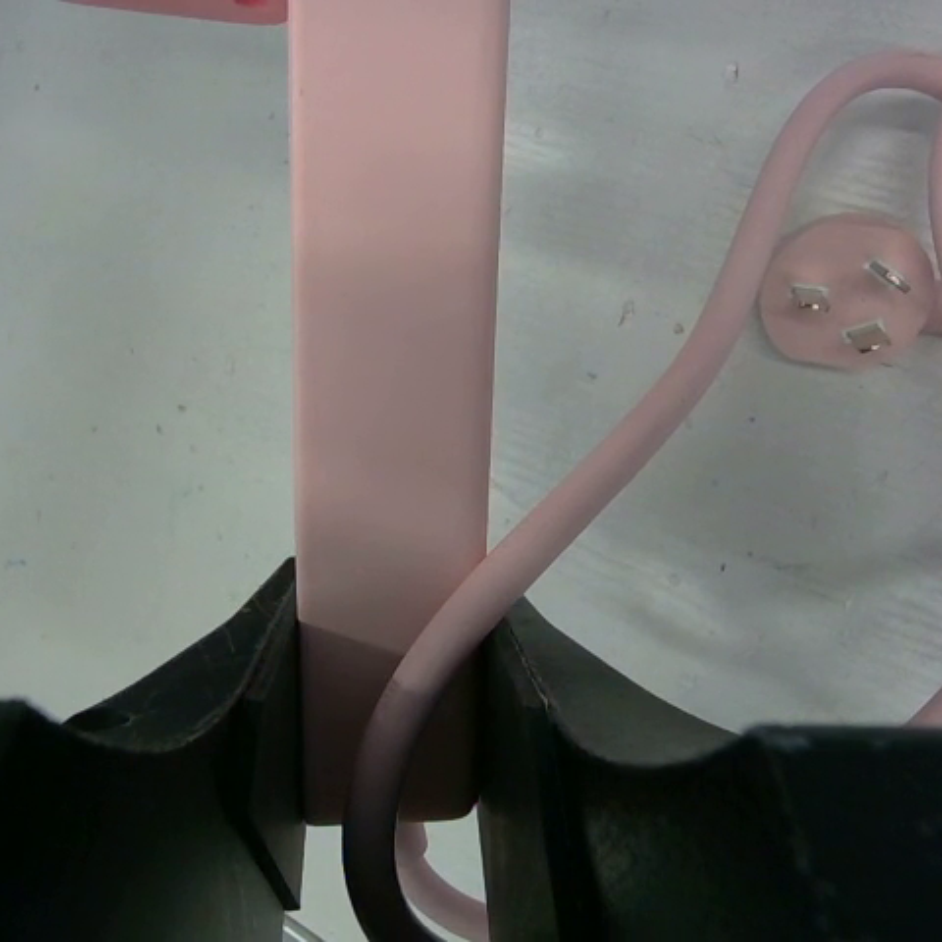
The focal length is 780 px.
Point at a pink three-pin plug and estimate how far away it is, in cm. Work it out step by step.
Pixel: (846, 314)
Endpoints: (835, 367), (863, 215)
Size in pixels = sqrt((863 - 835)**2 + (367 - 215)**2) = 155 px
True size ~ 3.8 cm
Depth = focal length * true size / size in pixels = 780 * 3.8 / 155 = 19.1 cm
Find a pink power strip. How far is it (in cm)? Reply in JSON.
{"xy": [395, 354], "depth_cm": 10.0}
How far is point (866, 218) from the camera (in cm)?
18.9
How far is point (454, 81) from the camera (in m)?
0.093
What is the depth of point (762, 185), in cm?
19.7
